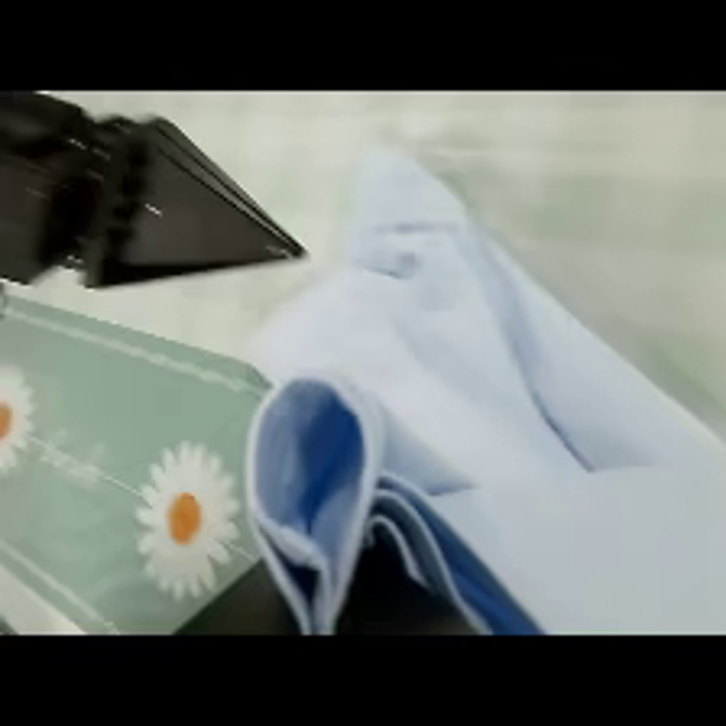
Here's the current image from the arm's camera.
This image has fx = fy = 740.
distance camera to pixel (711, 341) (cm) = 37.0
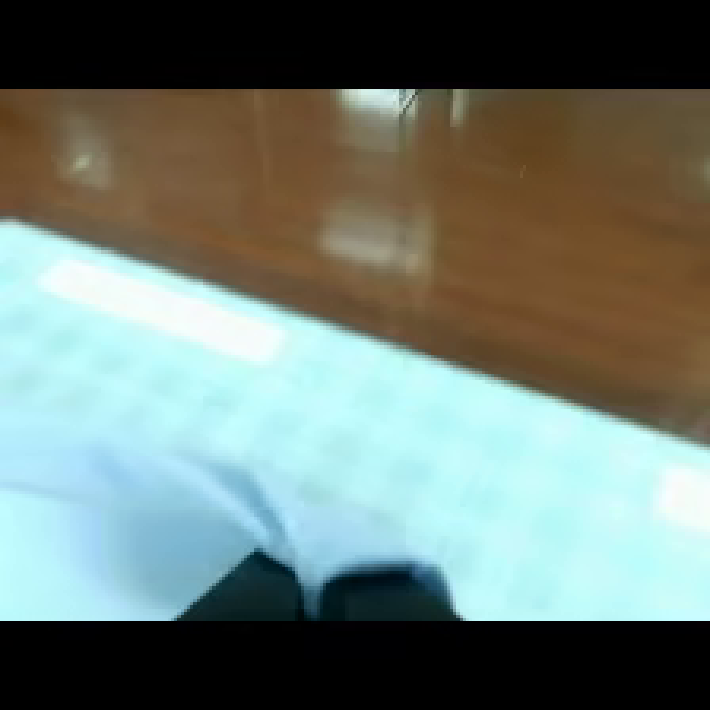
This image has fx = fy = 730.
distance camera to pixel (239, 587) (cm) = 14.4
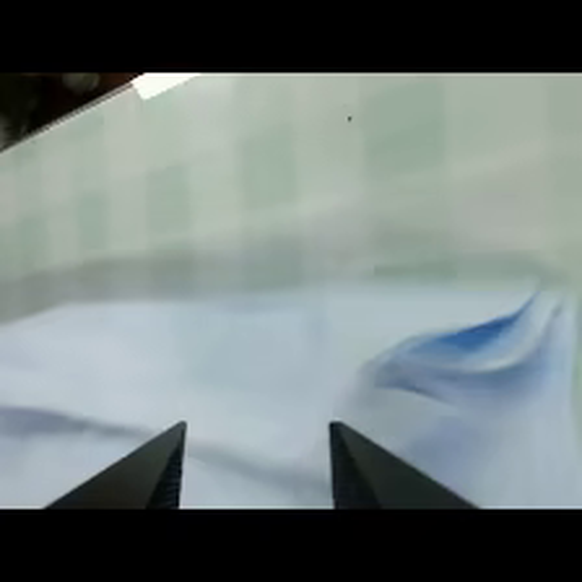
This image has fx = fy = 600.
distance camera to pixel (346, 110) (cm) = 28.2
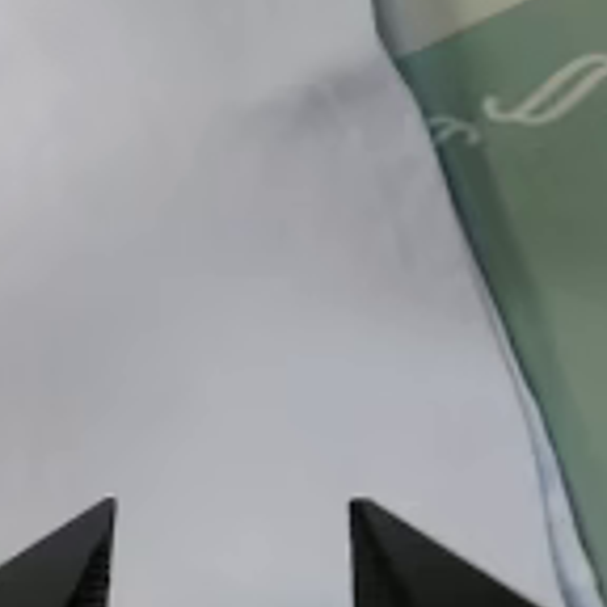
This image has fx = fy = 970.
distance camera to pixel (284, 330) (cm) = 25.8
